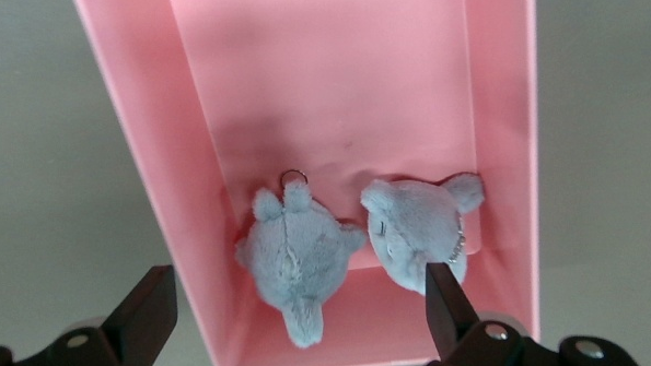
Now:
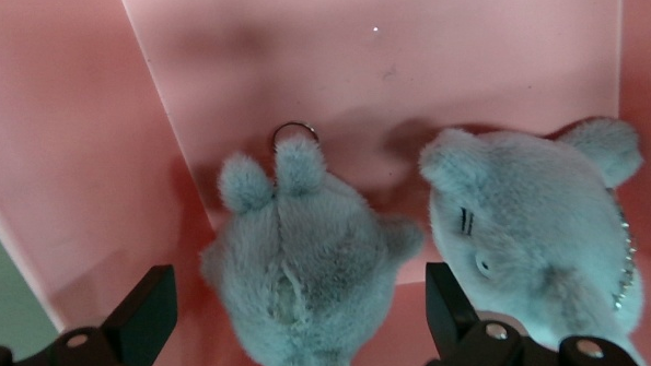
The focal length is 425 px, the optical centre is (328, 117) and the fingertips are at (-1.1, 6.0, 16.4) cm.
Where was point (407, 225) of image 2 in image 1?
[356, 231]
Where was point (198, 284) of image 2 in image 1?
[233, 263]
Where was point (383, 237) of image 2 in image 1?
[341, 237]
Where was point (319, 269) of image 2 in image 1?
[307, 252]
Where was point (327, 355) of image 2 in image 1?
[309, 298]
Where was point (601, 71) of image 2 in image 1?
[464, 149]
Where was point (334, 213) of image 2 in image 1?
[315, 223]
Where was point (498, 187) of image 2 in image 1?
[397, 211]
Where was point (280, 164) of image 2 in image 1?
[287, 195]
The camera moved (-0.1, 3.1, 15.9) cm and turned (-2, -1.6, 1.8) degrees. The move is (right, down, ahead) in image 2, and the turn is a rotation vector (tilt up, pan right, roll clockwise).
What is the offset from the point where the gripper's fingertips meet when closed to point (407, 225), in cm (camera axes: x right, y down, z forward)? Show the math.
Match in image 1: (356, 231)
Lens distortion: small
With the camera's turn undone = (356, 231) rotated by (2, 1.6, -1.8) degrees = (371, 214)
Disparity in x = 371 − 407 = -36 px
Pixels from centre = 371 − 328 = 43 px
Depth = (focal length × move right − pixels from centre × move ahead) ÷ disparity = (425 × (-0.1) − 43 × 15.9) ÷ (-36) = (-42.5 − 683.7) ÷ (-36) = -726.2 ÷ (-36) = 20.2 cm
Right of the camera = (x − centre x) × depth ÷ focal length = (407 − 328) × 20.2 ÷ 425 = 3.8 cm
Down from the camera = (y − centre y) × depth ÷ focal length = (225 − 117) × 20.2 ÷ 425 = 5.1 cm
From the fingertips = (right, down, depth) − fingertips = (3.8, 5.1, 20.2) − (-1.1, 6.0, 16.4) = (4.9, -0.9, 3.8) cm
Between the fingers? no
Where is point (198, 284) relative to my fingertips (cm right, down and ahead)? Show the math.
Match in image 1: (233, 263)
Lens distortion: small
With the camera's turn undone = (233, 263) rotated by (2, 1.6, -1.8) degrees = (251, 249)
Disparity in x = 251 − 198 = 53 px
Pixels from centre = 251 − 328 = -77 px
Depth = (focal length × move right − pixels from centre × move ahead) ÷ disparity = (425 × (-0.1) − (-77) × 15.9) ÷ 53 = (-42.5 − (-1224.3)) ÷ 53 = 1181.8 ÷ 53 = 22.3 cm
Right of the camera ≈ -6.9 cm
Down from the camera ≈ 8.9 cm
From the fingertips = (right, down, depth) − fingertips = (-6.9, 8.9, 22.3) − (-1.1, 6.0, 16.4) = (-5.8, 2.9, 5.9) cm
Between the fingers? no
